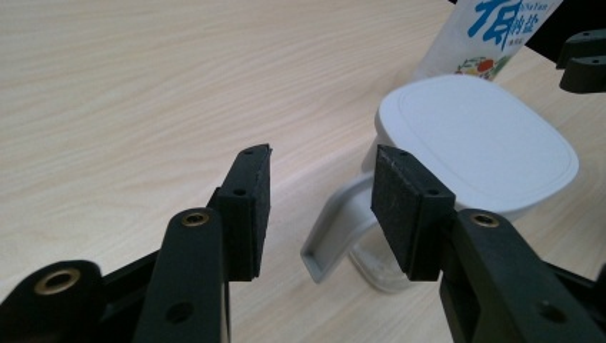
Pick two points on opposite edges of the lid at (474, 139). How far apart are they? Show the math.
Physical span ~ 7.4 cm
Endpoints: (411, 83), (543, 199)
Span in the image = sqrt((543 - 411)**2 + (199 - 83)**2) = 176 px
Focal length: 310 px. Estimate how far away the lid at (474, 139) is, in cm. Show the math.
Distance from the camera = focal length * physical span / span in the image = 310 * 7.4 / 176 = 13.0 cm
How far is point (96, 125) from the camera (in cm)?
25.0
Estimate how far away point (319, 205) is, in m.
0.24
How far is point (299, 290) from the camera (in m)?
0.20
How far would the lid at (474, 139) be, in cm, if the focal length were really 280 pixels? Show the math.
Distance from the camera = focal length * physical span / span in the image = 280 * 7.4 / 176 = 11.8 cm
